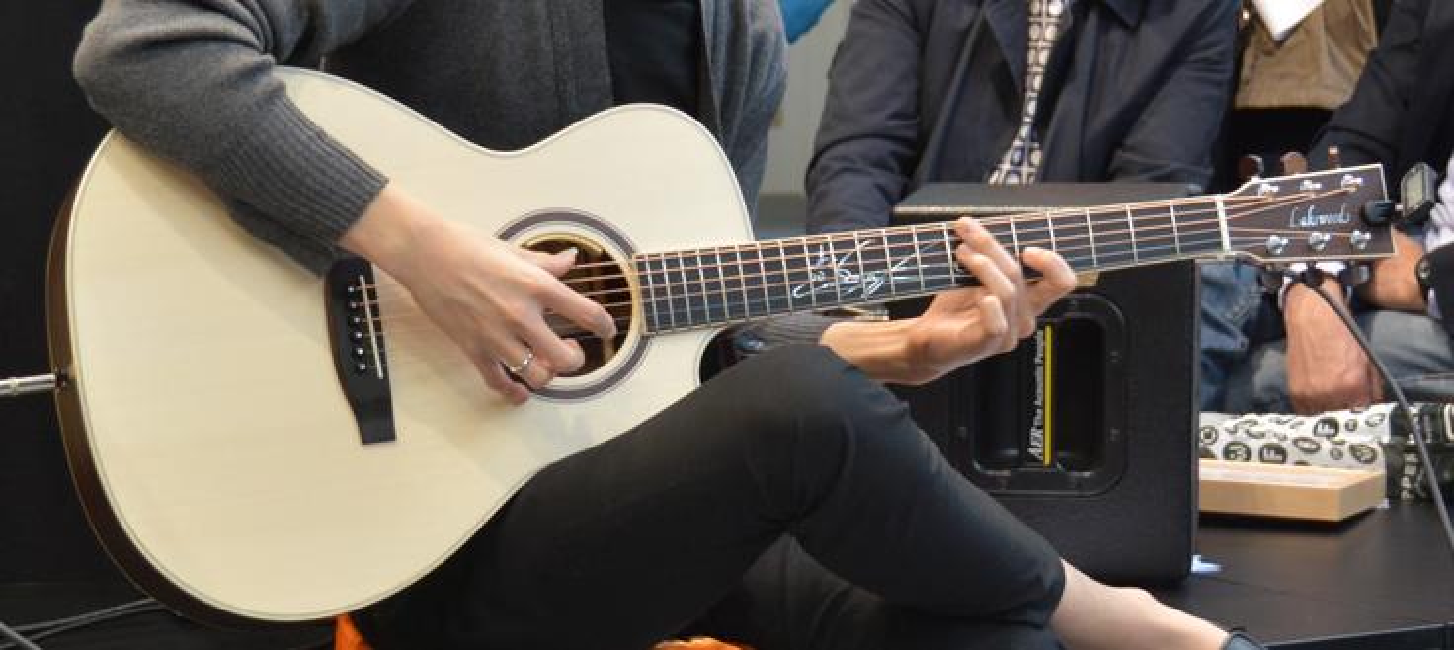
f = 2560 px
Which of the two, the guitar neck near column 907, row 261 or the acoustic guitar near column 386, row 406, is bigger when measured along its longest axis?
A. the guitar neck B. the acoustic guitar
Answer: B
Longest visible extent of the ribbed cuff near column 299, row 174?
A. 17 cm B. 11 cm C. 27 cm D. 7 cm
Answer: B
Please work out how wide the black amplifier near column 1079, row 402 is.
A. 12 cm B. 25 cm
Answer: B
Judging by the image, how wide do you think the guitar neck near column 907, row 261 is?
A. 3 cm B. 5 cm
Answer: B
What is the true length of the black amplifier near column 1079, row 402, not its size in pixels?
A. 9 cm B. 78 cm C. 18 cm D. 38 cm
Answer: D
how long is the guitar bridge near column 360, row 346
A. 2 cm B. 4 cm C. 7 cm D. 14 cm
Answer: D
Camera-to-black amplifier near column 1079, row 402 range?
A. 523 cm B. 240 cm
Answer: B
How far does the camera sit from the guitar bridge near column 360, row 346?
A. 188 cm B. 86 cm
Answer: A
